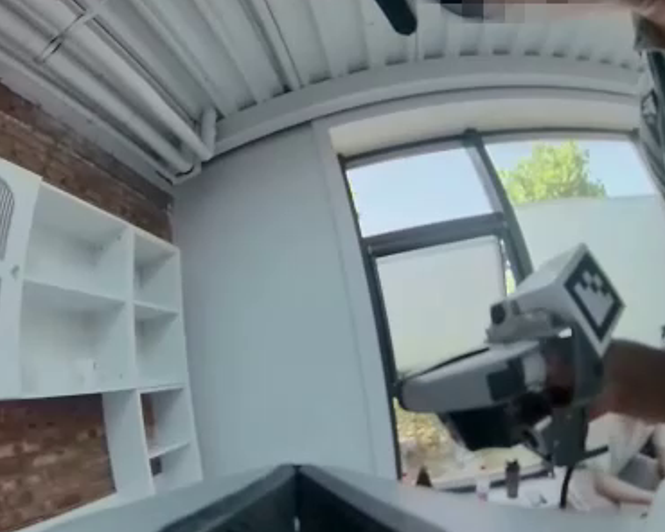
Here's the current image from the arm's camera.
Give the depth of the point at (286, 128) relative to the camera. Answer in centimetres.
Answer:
That's 166.7cm.
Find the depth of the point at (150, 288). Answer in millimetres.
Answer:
It's roughly 1107mm from the lens.
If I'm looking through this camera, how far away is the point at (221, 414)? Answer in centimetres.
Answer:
Its depth is about 114.0cm.
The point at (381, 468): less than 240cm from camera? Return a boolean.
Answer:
True
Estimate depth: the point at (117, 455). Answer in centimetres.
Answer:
Somewhere near 62.1cm.
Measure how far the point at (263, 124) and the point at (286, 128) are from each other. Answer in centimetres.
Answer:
About 16.0cm.
